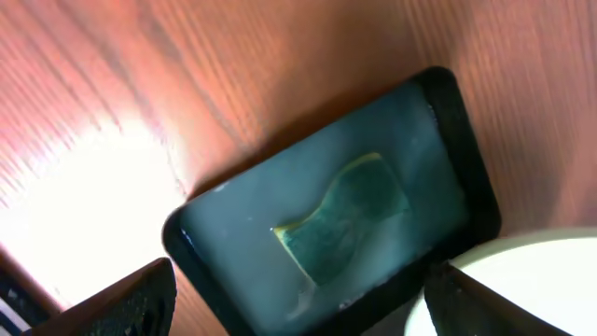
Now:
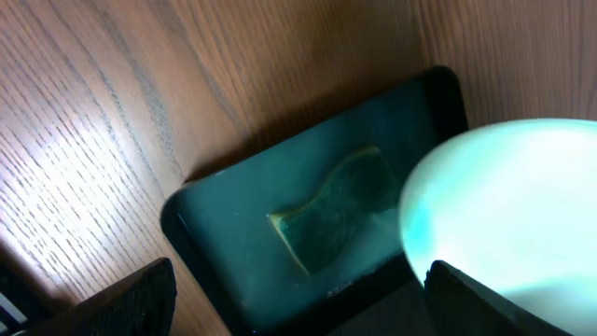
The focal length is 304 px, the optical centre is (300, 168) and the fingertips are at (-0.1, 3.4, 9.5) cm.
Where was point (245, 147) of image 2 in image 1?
[245, 161]
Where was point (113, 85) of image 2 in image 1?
[115, 111]
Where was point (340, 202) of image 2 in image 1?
[344, 211]
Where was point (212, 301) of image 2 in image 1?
[218, 316]
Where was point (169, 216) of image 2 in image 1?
[172, 232]
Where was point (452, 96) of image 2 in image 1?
[452, 96]
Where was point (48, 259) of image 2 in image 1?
[54, 277]
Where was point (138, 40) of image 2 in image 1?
[136, 67]
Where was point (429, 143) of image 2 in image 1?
[434, 146]
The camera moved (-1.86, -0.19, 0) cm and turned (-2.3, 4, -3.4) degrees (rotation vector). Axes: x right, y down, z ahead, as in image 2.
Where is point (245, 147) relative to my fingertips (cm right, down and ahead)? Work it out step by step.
Same point in image 1: (245, 161)
Lens distortion: small
With the camera's turn undone = (245, 161) rotated by (2.3, -4, 3.4) degrees = (224, 145)
Shift in x = 224 - 245 = -21 px
Pixels from centre = 224 - 300 = -76 px
Depth = (focal length × move right - pixels from centre × move ahead) / shift = (304 × (-1.86) - (-76) × 0) / (-21) = (-565.44 - 0) / (-21) = -565.44 / (-21) = 26.9 cm
Right of the camera = (x - centre x) × depth / focal length = (245 - 300) × 26.9 / 304 = -4.9 cm
Down from the camera = (y - centre y) × depth / focal length = (147 - 168) × 26.9 / 304 = -1.9 cm
From the fingertips = (right, down, depth) - fingertips = (-4.9, -1.9, 26.9) - (-0.1, 3.4, 9.5) = (-4.8, -5.3, 17.4) cm
Is that point where the fingertips would close? no
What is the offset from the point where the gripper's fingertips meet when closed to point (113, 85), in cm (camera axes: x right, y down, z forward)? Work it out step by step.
Same point in image 1: (115, 111)
Lens distortion: small
With the camera's turn undone = (115, 111) rotated by (2.3, -4, 3.4) degrees = (87, 83)
Shift in x = 87 - 113 = -26 px
Pixels from centre = 87 - 300 = -213 px
Depth = (focal length × move right - pixels from centre × move ahead) / shift = (304 × (-1.86) - (-213) × 0) / (-26) = (-565.44 - 0) / (-26) = -565.44 / (-26) = 21.7 cm
Right of the camera ≈ -13.5 cm
Down from the camera ≈ -6.0 cm
From the fingertips = (right, down, depth) - fingertips = (-13.5, -6.0, 21.7) - (-0.1, 3.4, 9.5) = (-13.4, -9.4, 12.2) cm
Is that point where the fingertips would close? no
